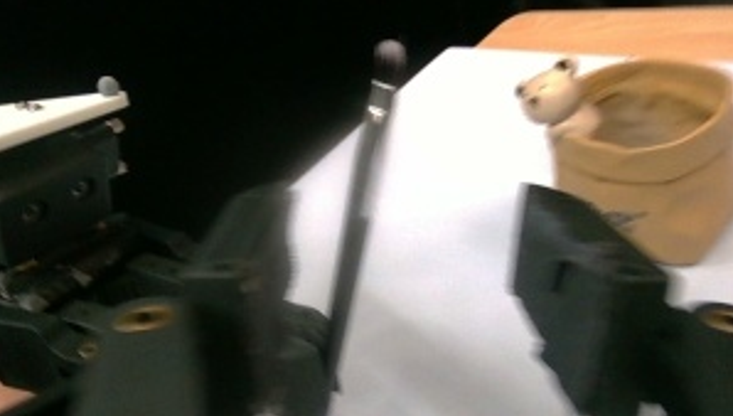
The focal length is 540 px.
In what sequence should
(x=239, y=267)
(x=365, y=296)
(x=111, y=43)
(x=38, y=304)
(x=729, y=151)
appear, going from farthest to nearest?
1. (x=111, y=43)
2. (x=365, y=296)
3. (x=729, y=151)
4. (x=38, y=304)
5. (x=239, y=267)

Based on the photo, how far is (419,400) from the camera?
0.272m

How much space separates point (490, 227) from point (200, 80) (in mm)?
950

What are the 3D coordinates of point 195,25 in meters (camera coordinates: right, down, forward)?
(-0.353, -0.376, 1.087)

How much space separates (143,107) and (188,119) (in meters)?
0.097

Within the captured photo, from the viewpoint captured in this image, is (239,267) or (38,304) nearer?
(239,267)

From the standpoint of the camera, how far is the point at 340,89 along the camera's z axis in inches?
52.18

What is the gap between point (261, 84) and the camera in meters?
1.211

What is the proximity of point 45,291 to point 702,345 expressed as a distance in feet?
0.592

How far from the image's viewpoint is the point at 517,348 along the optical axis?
268 mm

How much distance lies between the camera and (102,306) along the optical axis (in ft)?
0.585

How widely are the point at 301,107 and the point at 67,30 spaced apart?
0.518 m

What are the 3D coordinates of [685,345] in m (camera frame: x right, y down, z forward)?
(0.041, 0.018, 0.070)

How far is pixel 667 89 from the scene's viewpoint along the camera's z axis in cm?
26.2

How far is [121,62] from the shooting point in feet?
3.385

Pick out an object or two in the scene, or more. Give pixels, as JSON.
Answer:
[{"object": "brush", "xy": [352, 240]}]

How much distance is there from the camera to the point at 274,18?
1173 millimetres

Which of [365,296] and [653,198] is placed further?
[365,296]
